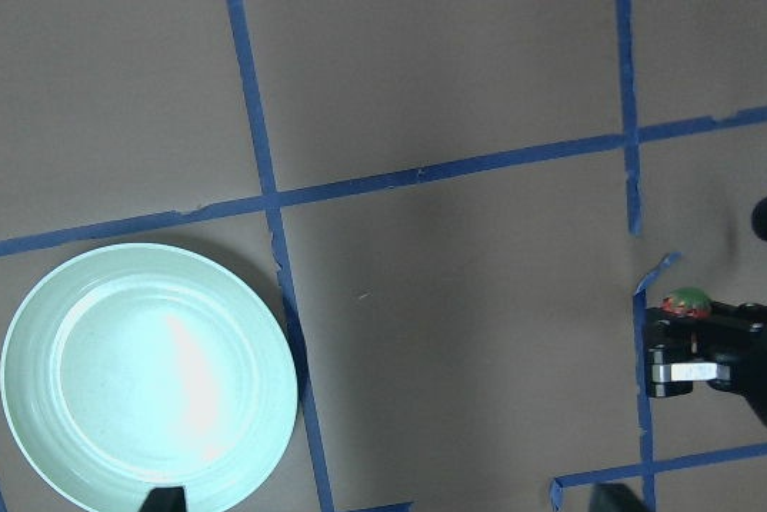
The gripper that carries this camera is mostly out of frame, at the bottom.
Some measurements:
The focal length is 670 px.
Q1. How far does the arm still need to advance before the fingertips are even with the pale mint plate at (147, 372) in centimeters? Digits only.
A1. 29.8

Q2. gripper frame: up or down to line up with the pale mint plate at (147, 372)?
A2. down

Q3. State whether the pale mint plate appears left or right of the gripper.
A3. left

